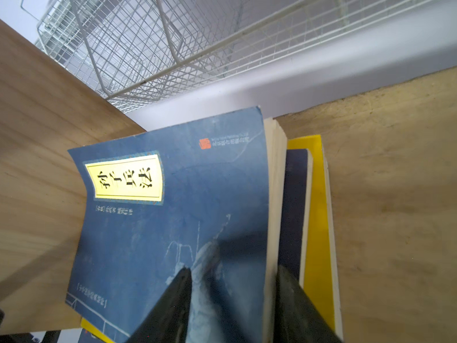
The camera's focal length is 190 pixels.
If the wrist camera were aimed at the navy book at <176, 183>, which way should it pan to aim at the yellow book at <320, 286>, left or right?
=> Right.
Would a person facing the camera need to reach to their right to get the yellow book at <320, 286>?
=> No.
